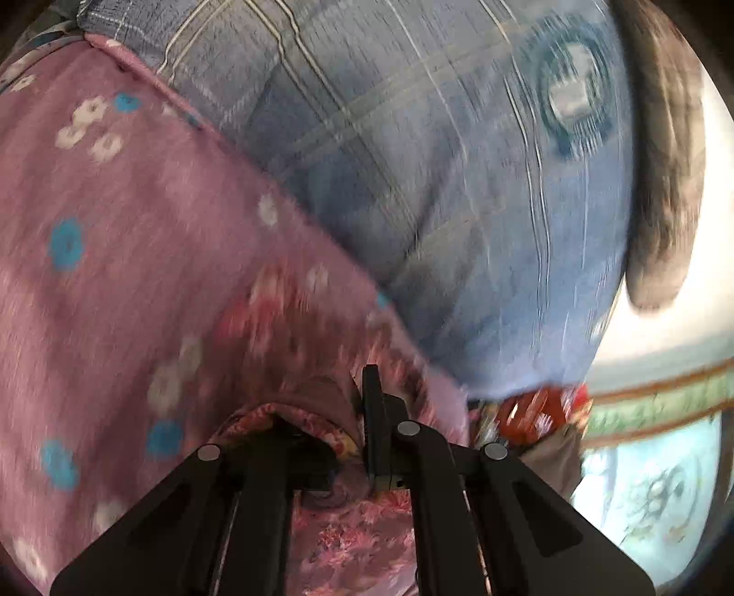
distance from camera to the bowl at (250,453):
Bowl not visible.
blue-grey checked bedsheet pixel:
(413,184)
